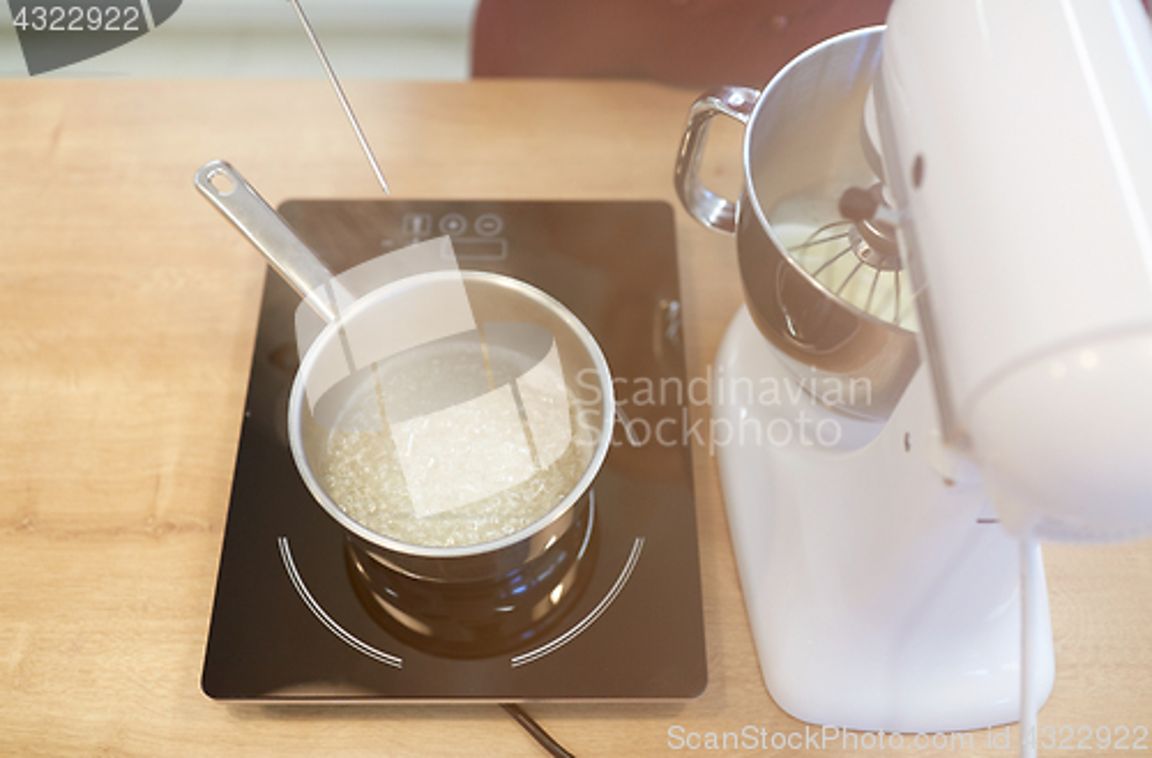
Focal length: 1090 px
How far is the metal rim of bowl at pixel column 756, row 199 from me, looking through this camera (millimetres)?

567 millimetres.

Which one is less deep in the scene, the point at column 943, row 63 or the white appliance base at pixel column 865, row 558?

The point at column 943, row 63.

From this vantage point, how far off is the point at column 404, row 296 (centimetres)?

67.6 centimetres.

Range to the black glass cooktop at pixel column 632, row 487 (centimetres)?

71.9 centimetres.

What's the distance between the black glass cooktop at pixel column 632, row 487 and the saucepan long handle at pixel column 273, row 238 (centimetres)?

27.7 centimetres.

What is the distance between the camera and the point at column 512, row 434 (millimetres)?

695 millimetres.

